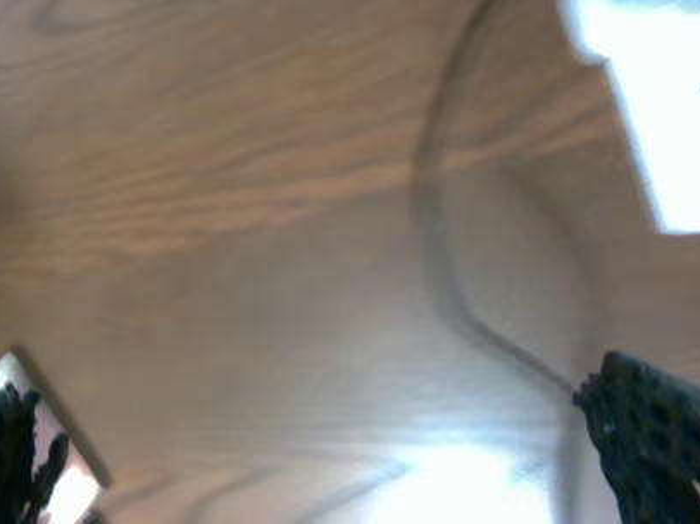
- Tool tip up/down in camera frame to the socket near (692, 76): Up.
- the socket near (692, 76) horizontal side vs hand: Right.
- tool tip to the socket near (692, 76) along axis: 22 centimetres.
